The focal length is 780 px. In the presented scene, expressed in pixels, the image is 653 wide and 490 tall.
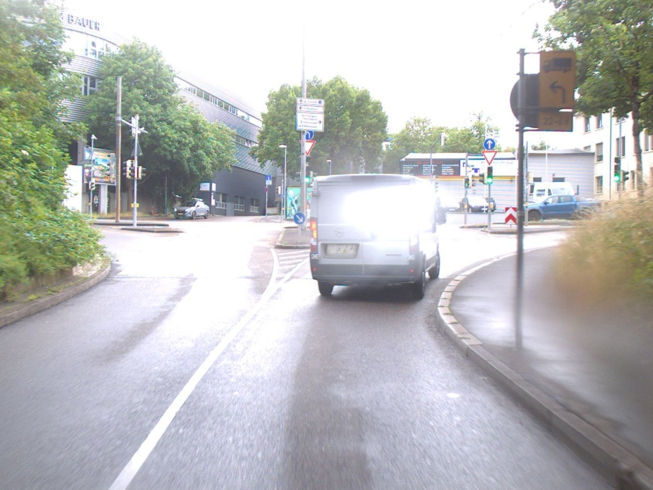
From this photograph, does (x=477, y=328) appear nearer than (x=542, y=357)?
No

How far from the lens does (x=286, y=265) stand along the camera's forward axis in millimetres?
20313

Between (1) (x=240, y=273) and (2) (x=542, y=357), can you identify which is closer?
(2) (x=542, y=357)

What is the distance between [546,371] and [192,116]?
6428 cm

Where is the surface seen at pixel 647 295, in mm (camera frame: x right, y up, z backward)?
(3658, -544, -8915)

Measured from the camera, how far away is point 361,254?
540 inches

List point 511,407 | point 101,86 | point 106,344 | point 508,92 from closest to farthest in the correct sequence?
point 511,407 → point 508,92 → point 106,344 → point 101,86

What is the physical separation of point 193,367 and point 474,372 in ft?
9.65

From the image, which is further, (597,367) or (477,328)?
(477,328)

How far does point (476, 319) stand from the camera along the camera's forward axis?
1094cm

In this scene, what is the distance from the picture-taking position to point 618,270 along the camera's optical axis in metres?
10.0

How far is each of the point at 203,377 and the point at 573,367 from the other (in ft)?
12.4

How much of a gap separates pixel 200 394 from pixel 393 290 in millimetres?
6987

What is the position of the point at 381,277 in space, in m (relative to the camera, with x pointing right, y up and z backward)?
(0.95, -0.53, -13.58)

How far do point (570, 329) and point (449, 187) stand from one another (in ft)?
231

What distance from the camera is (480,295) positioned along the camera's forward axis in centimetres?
1368

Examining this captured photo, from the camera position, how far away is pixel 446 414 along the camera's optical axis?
6.54 meters

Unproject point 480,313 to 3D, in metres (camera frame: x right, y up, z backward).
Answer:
(2.28, -0.97, -11.57)

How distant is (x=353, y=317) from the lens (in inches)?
472

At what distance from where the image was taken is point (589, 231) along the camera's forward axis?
1292 cm

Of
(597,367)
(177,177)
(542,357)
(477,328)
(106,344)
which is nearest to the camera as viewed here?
(597,367)

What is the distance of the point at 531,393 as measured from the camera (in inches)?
260

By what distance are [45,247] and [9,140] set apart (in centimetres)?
327
